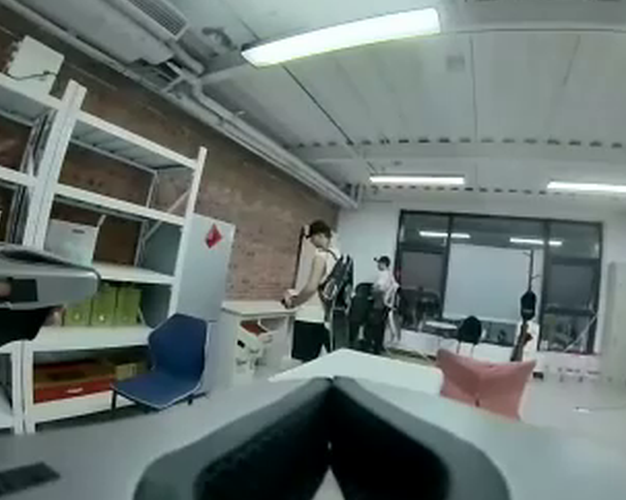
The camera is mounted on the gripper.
How far does point (571,1) lie from the point of view of this shot (centimeters)?
Answer:
106
what depth is point (201,279) at
In centimeters, please.
Answer:
238
camera to point (240,348) distance pls
In centimeters, please.
Answer:
293
Hey, which is nearer the camera, point (463,32) or point (98,244)?
Answer:
point (463,32)
At what distance from the camera does point (461,98) appear (centimeters)?
Answer:
235
From this vantage point, how far off is point (137,230) (centimeters)?
Answer:
242
